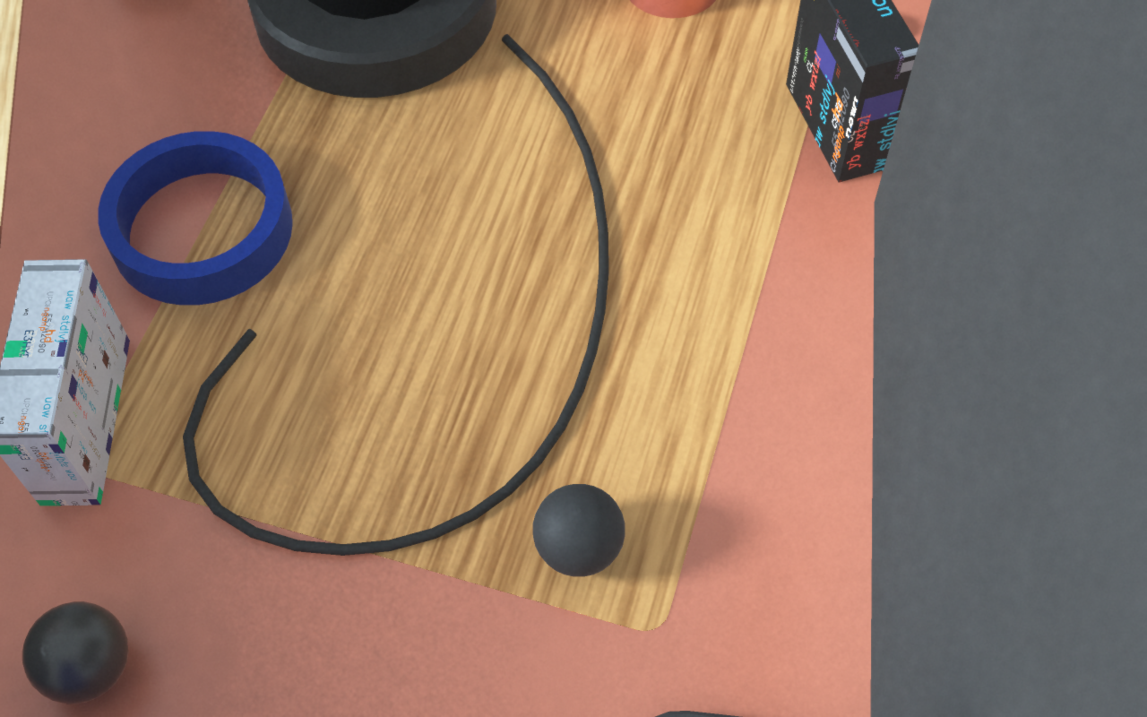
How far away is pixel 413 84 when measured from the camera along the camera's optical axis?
777 mm

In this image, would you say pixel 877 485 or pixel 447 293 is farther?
pixel 447 293

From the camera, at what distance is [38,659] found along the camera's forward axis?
57.7cm

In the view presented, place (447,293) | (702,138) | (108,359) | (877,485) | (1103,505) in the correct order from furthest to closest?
(702,138)
(447,293)
(108,359)
(877,485)
(1103,505)

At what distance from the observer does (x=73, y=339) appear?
2.043 ft

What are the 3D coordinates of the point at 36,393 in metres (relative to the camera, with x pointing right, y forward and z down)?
(-0.232, 0.604, 0.015)

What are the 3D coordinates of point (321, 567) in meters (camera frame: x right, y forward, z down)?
(-0.115, 0.639, 0.096)

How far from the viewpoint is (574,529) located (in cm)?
60.4

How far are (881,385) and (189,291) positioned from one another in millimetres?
365

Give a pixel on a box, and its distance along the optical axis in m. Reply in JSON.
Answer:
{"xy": [851, 79], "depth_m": 0.693}

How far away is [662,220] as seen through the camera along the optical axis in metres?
0.74

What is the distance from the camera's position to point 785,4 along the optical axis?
817mm

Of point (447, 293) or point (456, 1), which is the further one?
point (456, 1)

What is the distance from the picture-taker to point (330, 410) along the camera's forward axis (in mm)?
680

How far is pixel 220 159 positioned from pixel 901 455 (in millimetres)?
439

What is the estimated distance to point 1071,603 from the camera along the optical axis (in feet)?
0.83

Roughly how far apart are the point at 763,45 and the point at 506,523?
32.9 centimetres

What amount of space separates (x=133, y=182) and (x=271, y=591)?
239 mm

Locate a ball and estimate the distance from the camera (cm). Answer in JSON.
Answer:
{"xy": [75, 652], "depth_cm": 57.7}
